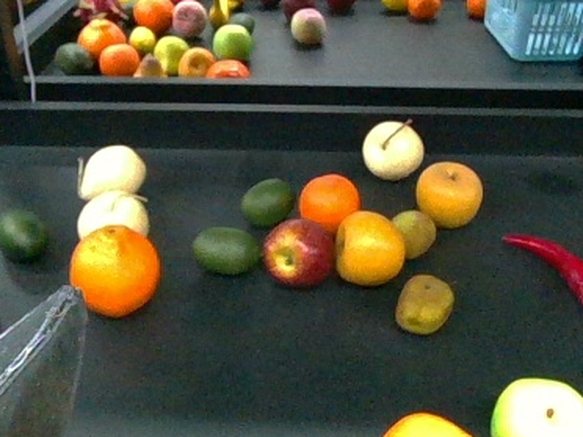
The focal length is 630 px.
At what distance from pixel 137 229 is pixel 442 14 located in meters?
1.324

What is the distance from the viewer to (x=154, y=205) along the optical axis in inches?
35.37

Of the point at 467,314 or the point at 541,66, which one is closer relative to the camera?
the point at 467,314

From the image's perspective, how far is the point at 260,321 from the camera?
0.705 m

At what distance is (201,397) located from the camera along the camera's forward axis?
623 mm

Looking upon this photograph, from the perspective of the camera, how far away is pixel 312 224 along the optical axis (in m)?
0.747

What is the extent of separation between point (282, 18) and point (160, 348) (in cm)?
128.9

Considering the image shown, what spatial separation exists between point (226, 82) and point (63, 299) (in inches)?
42.00

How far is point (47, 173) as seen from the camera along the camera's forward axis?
0.966m

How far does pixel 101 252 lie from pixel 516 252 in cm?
51.6

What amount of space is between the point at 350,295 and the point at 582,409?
0.277m

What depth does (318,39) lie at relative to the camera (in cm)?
154.8

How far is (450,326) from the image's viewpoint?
2.308 feet

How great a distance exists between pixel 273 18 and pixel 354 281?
3.930ft

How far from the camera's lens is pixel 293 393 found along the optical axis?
627 millimetres

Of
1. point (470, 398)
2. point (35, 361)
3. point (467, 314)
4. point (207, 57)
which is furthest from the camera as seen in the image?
point (207, 57)

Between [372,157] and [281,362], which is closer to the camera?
[281,362]

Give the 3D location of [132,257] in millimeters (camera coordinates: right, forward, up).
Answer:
(-173, 679, -42)

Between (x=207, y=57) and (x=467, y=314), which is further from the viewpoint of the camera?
(x=207, y=57)

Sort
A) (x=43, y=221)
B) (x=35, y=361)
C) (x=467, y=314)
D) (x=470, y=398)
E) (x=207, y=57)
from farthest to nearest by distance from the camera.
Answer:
1. (x=207, y=57)
2. (x=43, y=221)
3. (x=467, y=314)
4. (x=470, y=398)
5. (x=35, y=361)

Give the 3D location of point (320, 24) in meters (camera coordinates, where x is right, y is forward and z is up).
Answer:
(0.072, 1.533, 0.487)

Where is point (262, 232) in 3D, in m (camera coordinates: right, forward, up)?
(-0.039, 0.845, -0.018)

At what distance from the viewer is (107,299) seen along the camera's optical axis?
0.671 meters
